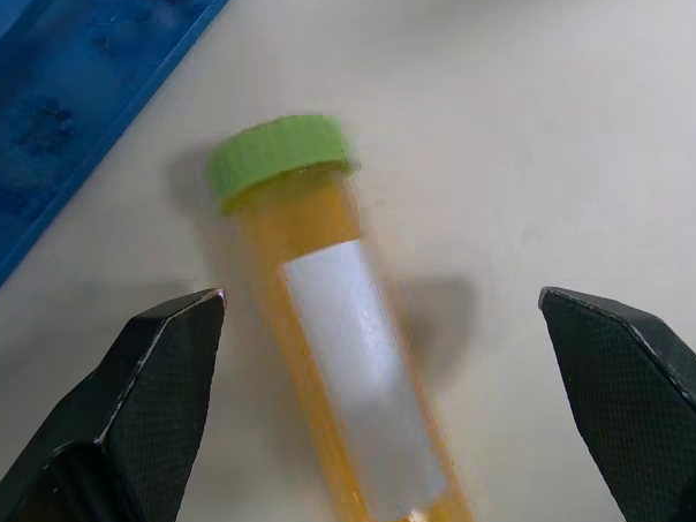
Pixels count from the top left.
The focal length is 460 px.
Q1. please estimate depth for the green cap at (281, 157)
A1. Approximately 4.0 inches.

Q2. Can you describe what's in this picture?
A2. A slightly blurred orange tube with a green lid and a pale label lies on a whitish surface between two dark gripper fingers, with part of a blue object in the upper left corner.

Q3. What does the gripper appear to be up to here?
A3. It seems to be lining up its open fingers around a capped tube, perhaps to pick it up or just after letting it go.

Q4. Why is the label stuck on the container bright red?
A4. The label isn't red; it's a plain whitish one.

